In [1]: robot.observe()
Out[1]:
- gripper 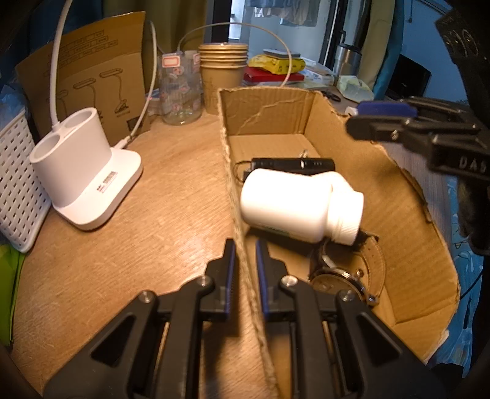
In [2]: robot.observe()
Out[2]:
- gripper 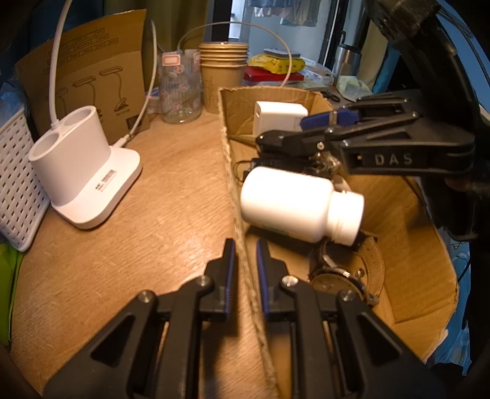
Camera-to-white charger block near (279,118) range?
about 18.9 cm
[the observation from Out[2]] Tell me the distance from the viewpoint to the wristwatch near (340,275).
about 9.2 cm
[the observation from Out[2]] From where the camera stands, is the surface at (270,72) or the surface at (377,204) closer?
the surface at (377,204)
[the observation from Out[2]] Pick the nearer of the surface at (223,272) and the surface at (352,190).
the surface at (223,272)
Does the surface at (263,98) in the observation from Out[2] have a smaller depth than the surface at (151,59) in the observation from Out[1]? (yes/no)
yes
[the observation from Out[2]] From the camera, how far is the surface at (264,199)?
about 11.4 cm
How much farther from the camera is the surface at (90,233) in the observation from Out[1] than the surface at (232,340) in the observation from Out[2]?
3.3 cm
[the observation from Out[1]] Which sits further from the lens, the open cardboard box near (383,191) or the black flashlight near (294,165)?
the black flashlight
